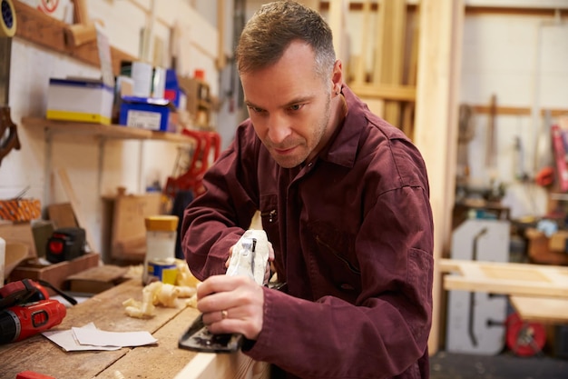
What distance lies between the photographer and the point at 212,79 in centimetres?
532

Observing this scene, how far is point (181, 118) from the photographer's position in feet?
11.3

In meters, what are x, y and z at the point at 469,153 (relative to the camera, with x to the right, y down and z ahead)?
(1.90, -0.37, 5.43)

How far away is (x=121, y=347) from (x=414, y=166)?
0.89m

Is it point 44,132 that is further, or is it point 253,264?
point 44,132

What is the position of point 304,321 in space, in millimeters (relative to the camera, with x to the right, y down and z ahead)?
(36, 234, 940)

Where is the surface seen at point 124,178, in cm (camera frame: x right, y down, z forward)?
(-103, -7, 341)

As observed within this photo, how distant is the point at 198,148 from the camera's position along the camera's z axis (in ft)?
11.0

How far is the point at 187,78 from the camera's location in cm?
388

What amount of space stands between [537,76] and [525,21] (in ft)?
1.91

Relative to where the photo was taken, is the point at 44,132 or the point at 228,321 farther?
the point at 44,132

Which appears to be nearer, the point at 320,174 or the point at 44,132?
the point at 320,174

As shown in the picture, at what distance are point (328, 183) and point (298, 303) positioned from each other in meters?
0.44

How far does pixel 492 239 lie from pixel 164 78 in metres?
3.31

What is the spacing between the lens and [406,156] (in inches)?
48.5

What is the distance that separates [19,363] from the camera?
1284 mm

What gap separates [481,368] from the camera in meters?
4.36

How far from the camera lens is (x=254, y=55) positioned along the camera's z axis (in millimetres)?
1137

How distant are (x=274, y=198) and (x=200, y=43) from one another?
3644 mm

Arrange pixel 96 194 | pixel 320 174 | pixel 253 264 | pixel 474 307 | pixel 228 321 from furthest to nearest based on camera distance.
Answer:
pixel 474 307, pixel 96 194, pixel 320 174, pixel 253 264, pixel 228 321

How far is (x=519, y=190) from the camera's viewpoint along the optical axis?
17.4 ft

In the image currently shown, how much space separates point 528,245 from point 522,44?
6.73ft

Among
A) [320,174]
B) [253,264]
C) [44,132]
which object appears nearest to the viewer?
[253,264]
